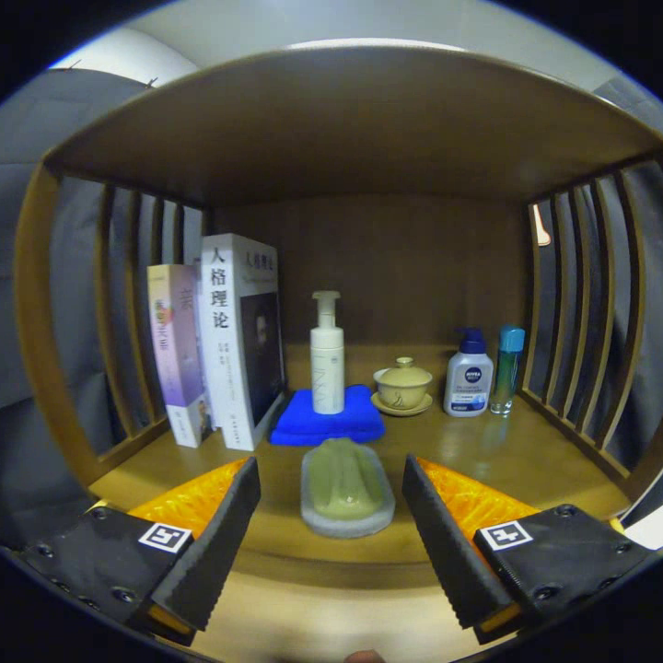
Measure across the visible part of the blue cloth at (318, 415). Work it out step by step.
Physical size ≈ 12.0 cm
Endpoints: (279, 418), (378, 412)
Size in pixels = √((378 - 279)² + (418 - 412)²) = 99 px
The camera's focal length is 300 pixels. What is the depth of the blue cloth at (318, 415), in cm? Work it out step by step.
Distance = focal length × physical size / size in pixels = 300 × 12.0 / 99 = 36.4 cm
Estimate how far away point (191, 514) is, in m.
0.084
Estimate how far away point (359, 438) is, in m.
0.335
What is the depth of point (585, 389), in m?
0.264
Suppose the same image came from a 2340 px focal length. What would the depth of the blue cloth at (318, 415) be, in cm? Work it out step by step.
Distance = focal length × physical size / size in pixels = 2340 × 12.0 / 99 = 283.6 cm
